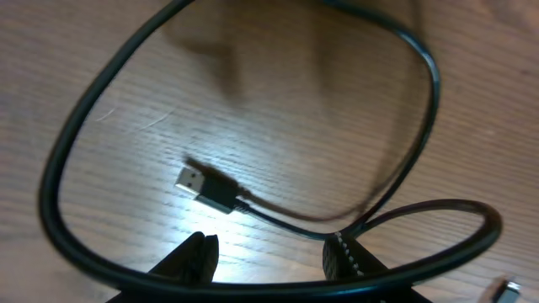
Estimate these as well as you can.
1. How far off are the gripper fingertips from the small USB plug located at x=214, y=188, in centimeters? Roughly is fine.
6 centimeters
